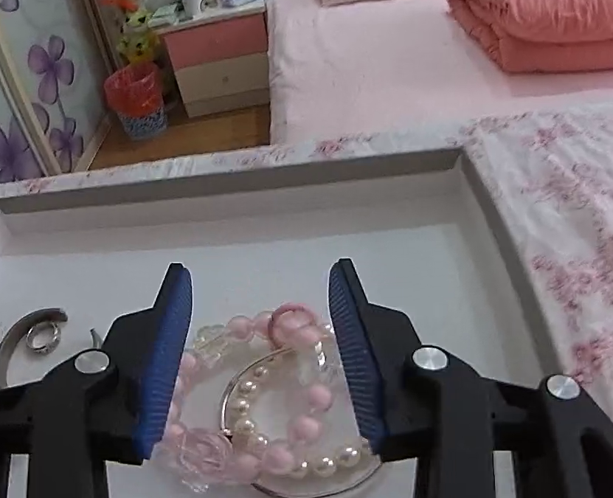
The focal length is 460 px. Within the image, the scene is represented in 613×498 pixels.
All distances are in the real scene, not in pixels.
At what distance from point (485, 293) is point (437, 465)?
6.43 inches

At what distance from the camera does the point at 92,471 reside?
57 millimetres

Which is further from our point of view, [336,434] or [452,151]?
[452,151]

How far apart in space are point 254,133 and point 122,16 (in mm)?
849

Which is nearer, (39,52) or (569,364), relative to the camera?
(569,364)

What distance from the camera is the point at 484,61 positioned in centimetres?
104.4

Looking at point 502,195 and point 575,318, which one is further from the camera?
point 502,195

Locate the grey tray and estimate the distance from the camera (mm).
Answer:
[491,212], 211 mm

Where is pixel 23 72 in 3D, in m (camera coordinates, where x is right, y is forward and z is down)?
(-1.012, 1.311, -0.596)

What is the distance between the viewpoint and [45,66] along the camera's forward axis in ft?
4.78

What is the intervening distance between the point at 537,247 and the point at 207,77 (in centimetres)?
182.5

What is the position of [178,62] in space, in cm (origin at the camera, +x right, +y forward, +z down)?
(-53.8, 175.6, -78.1)

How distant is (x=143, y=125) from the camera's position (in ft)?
5.96

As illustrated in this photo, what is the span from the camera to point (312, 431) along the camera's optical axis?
0.16m

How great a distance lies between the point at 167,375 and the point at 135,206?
20.6cm

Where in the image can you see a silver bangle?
(307,489)

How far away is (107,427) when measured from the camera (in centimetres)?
6.8

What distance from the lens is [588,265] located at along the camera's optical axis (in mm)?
210

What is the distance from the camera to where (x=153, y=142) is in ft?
6.06
